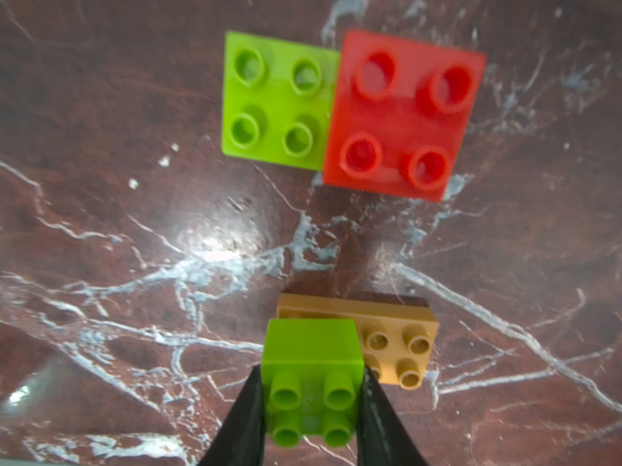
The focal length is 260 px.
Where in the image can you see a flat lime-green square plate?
[277,100]

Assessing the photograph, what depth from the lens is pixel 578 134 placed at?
0.290 feet

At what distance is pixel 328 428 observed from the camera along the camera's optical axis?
0.273ft

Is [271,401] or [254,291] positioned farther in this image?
[254,291]

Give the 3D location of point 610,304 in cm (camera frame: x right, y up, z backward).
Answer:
(12.4, -2.8, -11.0)

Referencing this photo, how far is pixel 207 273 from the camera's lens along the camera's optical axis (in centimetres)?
10.9

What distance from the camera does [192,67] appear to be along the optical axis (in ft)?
0.276

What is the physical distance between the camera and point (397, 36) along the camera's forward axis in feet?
0.263

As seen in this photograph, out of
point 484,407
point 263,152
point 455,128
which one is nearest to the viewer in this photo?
point 455,128

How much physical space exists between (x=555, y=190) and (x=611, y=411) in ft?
0.385

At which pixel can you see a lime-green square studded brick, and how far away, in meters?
[312, 350], 0.086 meters

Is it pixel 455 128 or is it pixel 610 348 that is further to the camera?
pixel 610 348

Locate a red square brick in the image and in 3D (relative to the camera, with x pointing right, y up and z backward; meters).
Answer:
(403, 113), at (0.021, 0.026, -0.060)

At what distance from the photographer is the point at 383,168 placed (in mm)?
64

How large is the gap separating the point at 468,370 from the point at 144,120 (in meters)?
0.166

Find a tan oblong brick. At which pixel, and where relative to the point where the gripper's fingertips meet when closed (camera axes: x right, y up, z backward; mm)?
(399, 343), offset (36, 8, -10)

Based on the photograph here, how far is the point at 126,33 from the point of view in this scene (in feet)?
0.266

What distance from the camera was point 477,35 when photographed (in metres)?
0.080

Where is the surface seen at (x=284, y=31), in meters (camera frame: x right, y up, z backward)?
(-0.008, 0.058, -0.080)

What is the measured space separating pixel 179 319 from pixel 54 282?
5.4cm

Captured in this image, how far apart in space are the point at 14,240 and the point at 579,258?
22.6cm
